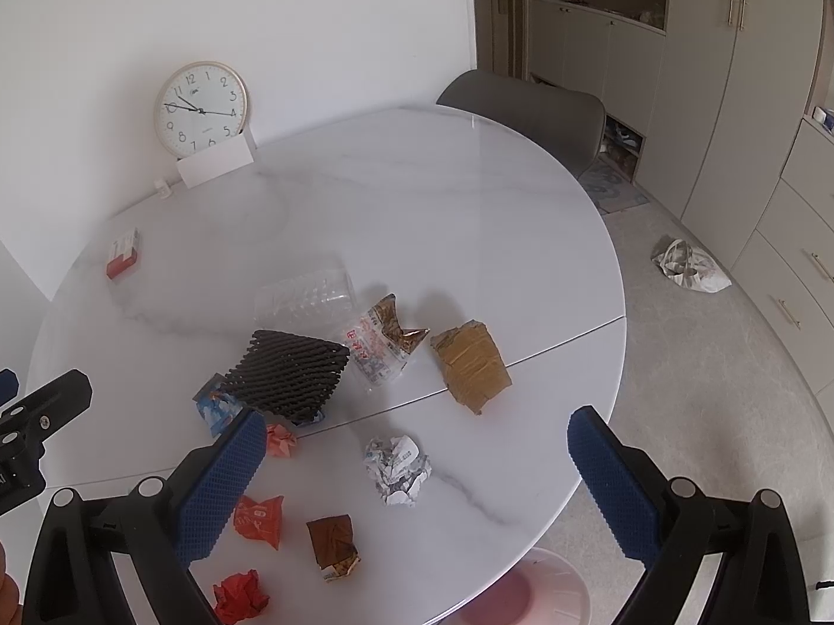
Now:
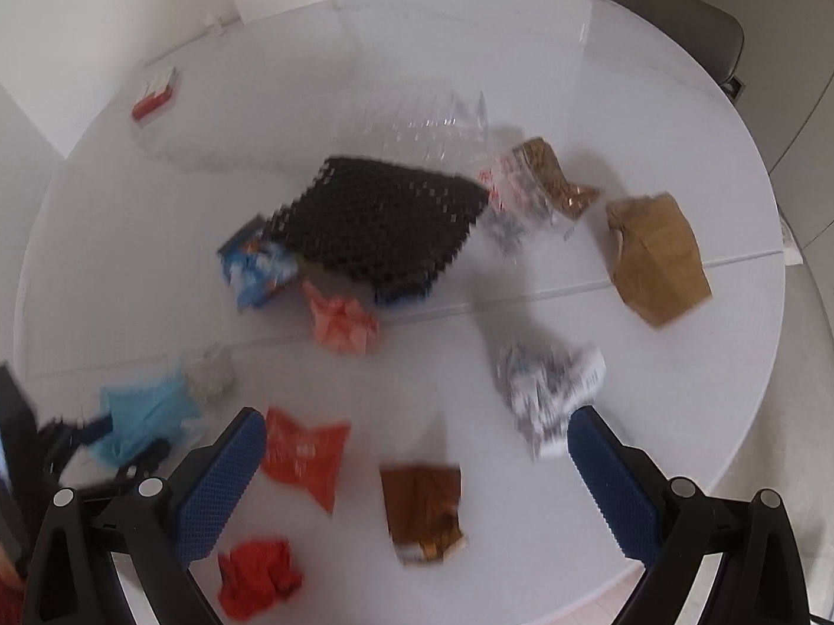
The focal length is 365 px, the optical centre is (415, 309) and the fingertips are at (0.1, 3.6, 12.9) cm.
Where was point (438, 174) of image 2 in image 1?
[319, 340]
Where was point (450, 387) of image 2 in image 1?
[339, 470]
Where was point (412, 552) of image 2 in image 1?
[329, 571]
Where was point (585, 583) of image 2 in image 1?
[454, 591]
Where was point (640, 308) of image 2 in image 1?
[465, 402]
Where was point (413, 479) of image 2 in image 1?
[325, 526]
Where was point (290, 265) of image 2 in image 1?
[239, 407]
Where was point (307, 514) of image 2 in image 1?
[265, 555]
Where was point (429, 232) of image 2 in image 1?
[315, 380]
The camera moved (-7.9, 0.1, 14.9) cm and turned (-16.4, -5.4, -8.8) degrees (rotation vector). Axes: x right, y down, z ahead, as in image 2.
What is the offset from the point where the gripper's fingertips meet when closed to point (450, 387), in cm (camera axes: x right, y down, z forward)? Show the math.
Match in image 1: (339, 470)
Lens distortion: too large to triangulate
Depth by eye ≈ 22.5 cm
Right of the camera = (x − centre x) × depth ÷ focal length = (450 − 415) × 22.5 ÷ 365 = 2.2 cm
Down from the camera = (y − centre y) × depth ÷ focal length = (387 − 309) × 22.5 ÷ 365 = 4.8 cm
From the fingertips = (right, down, depth) − fingertips = (2.2, 4.8, 22.5) − (0.1, 3.6, 12.9) = (2.1, 1.2, 9.6) cm
Would the fingertips close on that exact spot? no
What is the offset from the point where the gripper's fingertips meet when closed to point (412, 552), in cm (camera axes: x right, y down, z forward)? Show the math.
Match in image 1: (329, 571)
Lens distortion: too large to triangulate
Depth by eye ≈ 17.9 cm
Right of the camera ≈ -0.1 cm
Down from the camera ≈ 14.2 cm
From the fingertips = (right, down, depth) − fingertips = (-0.1, 14.2, 17.9) − (0.1, 3.6, 12.9) = (-0.2, 10.6, 5.0) cm
Would the fingertips close on that exact spot? no
